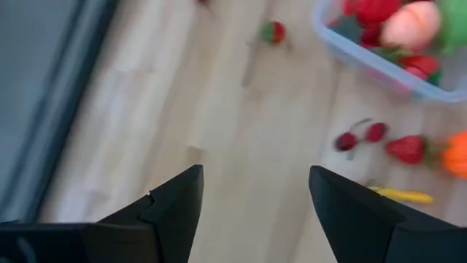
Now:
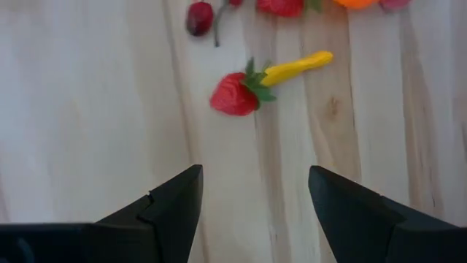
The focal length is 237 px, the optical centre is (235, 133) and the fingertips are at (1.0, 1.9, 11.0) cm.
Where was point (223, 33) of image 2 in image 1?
[356, 154]
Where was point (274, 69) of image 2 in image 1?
[382, 190]
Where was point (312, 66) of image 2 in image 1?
[412, 200]
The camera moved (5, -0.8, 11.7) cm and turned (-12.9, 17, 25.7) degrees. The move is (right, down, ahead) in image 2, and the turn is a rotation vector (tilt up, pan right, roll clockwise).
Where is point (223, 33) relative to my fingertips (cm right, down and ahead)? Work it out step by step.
Same point in image 1: (356, 154)
Lens distortion: small
Without the rotation = (356, 154) rotated by (12.9, -17, -25.7) degrees = (267, 66)
Shift in x = 267 - 223 = 44 px
Pixels from centre = 267 - 235 = 32 px
Depth = (focal length × move right - pixels from centre × move ahead) / shift = (237 × 5 - 32 × 11.7) / 44 = (1185 - 374.4) / 44 = 810.6 / 44 = 18.4 cm
Right of the camera = (x - centre x) × depth / focal length = (223 - 235) × 18.4 / 237 = -0.9 cm
Down from the camera = (y - centre y) × depth / focal length = (33 - 133) × 18.4 / 237 = -7.8 cm
From the fingertips = (right, down, depth) - fingertips = (-0.9, -7.8, 18.4) - (1.0, 1.9, 11.0) = (-1.9, -9.7, 7.4) cm
Between the fingers? no
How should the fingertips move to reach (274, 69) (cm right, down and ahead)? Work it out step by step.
Same point in image 1: (382, 190)
Lens distortion: small, but the parallax is too slight for a reliable depth
Depth ≈ 18.1 cm
Right of the camera = (x - centre x) × depth / focal length = (274 - 235) × 18.1 / 237 = 3.0 cm
Down from the camera = (y - centre y) × depth / focal length = (69 - 133) × 18.1 / 237 = -4.9 cm
From the fingertips = (right, down, depth) - fingertips = (3.0, -4.9, 18.1) - (1.0, 1.9, 11.0) = (2.0, -6.8, 7.1) cm
Between the fingers? no
